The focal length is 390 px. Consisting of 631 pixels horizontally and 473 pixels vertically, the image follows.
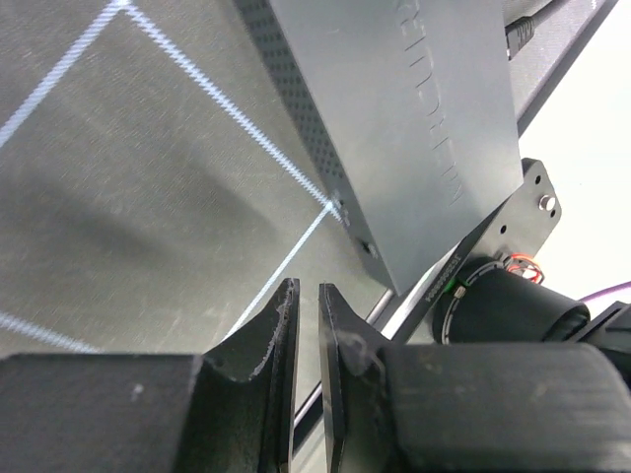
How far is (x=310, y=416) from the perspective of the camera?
0.23m

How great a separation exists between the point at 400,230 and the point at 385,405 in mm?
146

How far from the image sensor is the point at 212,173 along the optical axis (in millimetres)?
147

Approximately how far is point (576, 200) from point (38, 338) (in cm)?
34.8

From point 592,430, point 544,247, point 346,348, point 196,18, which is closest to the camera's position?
point 592,430

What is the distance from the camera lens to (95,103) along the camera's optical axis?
0.12 metres

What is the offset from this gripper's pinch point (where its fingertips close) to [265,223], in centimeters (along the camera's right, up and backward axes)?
(-1.8, 2.5, -1.7)

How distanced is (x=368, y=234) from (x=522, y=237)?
149 mm

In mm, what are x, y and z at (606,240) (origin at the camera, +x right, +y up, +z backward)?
(267, -2, -352)

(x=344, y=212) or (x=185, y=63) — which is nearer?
(x=185, y=63)

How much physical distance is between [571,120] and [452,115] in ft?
0.50

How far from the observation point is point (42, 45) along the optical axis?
109 mm

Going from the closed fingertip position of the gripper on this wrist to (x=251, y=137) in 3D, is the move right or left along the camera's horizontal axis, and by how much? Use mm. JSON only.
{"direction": "left", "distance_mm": 22}

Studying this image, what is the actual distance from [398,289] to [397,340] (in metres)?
0.06

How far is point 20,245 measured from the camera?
12.2 centimetres

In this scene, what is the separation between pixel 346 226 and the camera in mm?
188

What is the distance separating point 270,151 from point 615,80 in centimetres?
27.3

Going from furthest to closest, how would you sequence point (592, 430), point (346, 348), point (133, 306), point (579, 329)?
point (579, 329) > point (133, 306) > point (346, 348) > point (592, 430)

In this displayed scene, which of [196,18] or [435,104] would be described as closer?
[196,18]

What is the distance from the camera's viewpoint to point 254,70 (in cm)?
14.2

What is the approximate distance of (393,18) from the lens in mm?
137

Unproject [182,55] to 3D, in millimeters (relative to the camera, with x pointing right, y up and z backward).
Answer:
(-45, 61, -128)

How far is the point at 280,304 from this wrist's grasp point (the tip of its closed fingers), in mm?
36

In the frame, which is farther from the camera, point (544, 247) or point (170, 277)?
point (544, 247)

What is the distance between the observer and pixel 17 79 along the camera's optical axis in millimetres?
109

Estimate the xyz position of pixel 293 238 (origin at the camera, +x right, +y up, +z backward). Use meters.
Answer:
(-0.011, 0.000, -0.177)

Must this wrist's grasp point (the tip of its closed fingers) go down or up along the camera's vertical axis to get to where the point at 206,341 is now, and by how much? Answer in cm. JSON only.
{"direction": "down", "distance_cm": 2.7}
